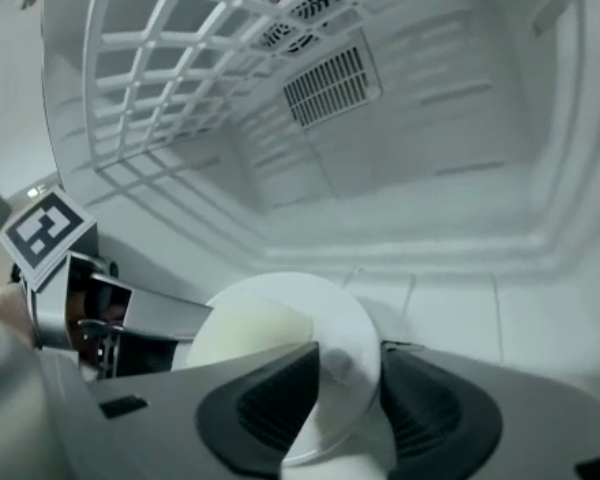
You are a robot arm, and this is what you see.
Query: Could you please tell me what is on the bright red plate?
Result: The plate is white, not red.
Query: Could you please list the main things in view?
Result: Gripper, plate, grid shelf, vent, square marker
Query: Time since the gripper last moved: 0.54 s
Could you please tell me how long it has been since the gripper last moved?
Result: It has been 0.54 s since the gripper last moved.
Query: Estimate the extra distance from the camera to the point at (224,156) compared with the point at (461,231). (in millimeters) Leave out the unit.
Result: 133
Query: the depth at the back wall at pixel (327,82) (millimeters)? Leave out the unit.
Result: 165
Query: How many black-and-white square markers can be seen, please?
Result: One
